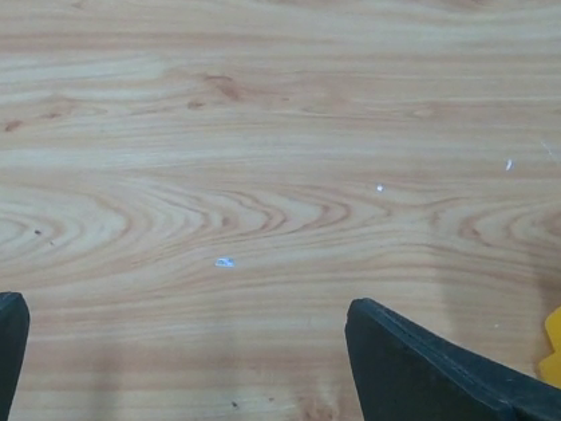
Depth of point (161, 6) from the viewer?
34.2 cm

I'm wondering how far point (161, 6) is from point (168, 318).
20.1 cm

Who is nearer to the camera, point (489, 369) or point (117, 326)?
Point (489, 369)

How much further from the lens than point (168, 318) is point (240, 87)?
7.7 cm

What depth does the camera see point (157, 322) at?
23.1 cm

Camera distance of point (461, 44)?
34.1 cm

Estimate the real-world distance between point (117, 326) and point (489, 369).
16.3 cm

